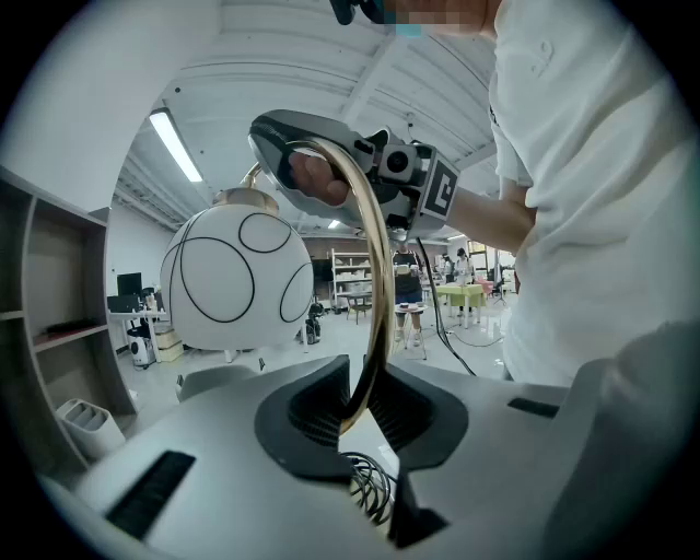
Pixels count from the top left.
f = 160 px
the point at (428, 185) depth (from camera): 4.7 in.
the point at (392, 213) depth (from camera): 5.5 in.
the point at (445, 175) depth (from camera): 4.8 in.
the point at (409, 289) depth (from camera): 96.3 in.
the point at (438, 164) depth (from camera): 4.4 in.
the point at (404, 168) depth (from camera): 4.8 in.
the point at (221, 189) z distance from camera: 95.8 in.
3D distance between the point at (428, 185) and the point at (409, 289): 97.5 in.
